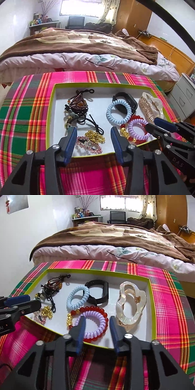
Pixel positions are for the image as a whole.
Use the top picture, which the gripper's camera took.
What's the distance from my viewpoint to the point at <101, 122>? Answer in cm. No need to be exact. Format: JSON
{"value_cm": 18}

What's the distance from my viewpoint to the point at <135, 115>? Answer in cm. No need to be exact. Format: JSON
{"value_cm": 20}

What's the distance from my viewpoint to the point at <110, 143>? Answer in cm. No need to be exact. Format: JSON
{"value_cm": 15}

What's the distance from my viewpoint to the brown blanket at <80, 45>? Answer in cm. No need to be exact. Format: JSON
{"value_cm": 66}

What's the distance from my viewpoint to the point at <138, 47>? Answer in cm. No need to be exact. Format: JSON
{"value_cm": 120}

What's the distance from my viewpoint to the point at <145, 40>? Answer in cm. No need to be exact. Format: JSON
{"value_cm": 154}

